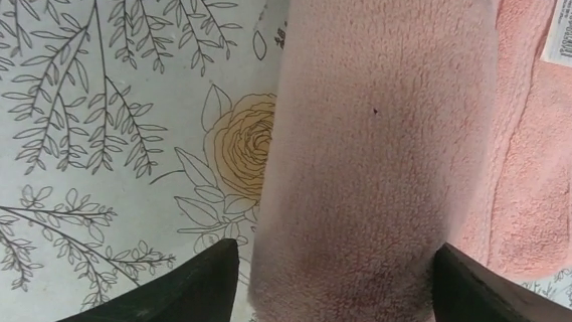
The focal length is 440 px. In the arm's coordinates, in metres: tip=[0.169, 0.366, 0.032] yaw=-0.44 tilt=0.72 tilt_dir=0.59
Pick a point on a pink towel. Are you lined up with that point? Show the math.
Pink towel: at (387, 75)
Spot straight below the gripper: (331, 248)
Error right in the image ≈ 0.004 m
Error up in the image ≈ 0.057 m
Image right, in the arm's axes = (cos(yaw), sin(yaw)) = (cos(-0.44), sin(-0.44)) = (0.905, -0.426)
Image up, in the arm's axes = (-sin(yaw), cos(yaw)) = (0.426, 0.905)
Move = error right × image right + error up × image up = 0.004 × (0.905, -0.426) + 0.057 × (0.426, 0.905) = (0.028, 0.050) m
New position = tip + move = (0.169, 0.366) + (0.028, 0.050) = (0.197, 0.416) m
Length of the move = √(0.028² + 0.050²) = 0.057 m
Lined up (within 0.02 m)? 0.057 ≥ 0.02, so no
